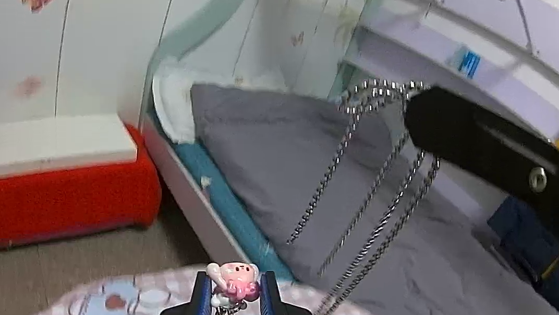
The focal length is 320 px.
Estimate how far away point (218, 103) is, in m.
1.131
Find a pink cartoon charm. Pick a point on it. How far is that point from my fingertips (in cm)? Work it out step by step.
Where the fingertips would meet: at (235, 285), depth: about 13.1 cm
Pink cartoon charm: at (234, 280), depth: about 12.4 cm
Ahead = object depth - fingertip depth = 12.4 - 13.1 = -0.7 cm
Right of the fingertips: about 0.0 cm
Down from the fingertips: about -0.3 cm
Total distance = sqrt(ahead^2 + right^2 + down^2) = sqrt((-0.7)^2 + 0.0^2 + (-0.3)^2) = 0.8 cm
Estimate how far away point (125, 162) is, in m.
1.067
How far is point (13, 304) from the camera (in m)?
0.850
